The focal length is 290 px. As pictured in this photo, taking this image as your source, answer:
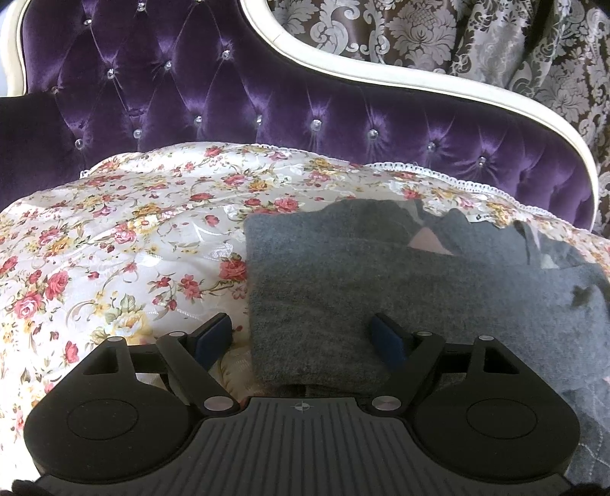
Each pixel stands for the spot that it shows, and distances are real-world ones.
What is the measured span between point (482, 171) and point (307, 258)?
0.380m

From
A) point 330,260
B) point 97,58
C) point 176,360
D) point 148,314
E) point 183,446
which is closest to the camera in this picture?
point 183,446

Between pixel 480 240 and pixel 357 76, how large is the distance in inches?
12.29

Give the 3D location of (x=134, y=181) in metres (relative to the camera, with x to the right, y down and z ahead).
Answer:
(-0.198, -0.087, 0.286)

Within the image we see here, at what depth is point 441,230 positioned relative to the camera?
0.786 feet

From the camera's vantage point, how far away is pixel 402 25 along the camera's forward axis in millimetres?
341

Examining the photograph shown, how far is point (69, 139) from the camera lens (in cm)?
30.5

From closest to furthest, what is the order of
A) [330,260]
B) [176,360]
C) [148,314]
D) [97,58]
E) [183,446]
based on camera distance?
[183,446] → [176,360] → [148,314] → [330,260] → [97,58]

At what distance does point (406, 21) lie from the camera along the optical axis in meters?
0.331

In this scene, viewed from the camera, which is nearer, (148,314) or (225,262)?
(148,314)

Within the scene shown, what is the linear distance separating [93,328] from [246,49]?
0.428m

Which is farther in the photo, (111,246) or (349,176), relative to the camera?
(349,176)

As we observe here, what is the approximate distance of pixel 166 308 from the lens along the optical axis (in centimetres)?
14.4

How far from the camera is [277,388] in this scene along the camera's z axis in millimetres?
110

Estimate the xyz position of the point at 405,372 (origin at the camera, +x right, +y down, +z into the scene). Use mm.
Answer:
(30, 33, 72)

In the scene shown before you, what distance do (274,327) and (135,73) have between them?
1.449ft

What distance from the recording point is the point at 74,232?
18.9 centimetres

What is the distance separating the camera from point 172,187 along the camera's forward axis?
0.896ft

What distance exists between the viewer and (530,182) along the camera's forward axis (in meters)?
0.368

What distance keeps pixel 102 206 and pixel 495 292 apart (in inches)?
13.81

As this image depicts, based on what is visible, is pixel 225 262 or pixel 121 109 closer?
pixel 225 262

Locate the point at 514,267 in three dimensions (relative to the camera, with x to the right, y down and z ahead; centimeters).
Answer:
(19.1, 1.1, 20.3)

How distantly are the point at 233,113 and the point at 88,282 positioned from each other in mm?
338
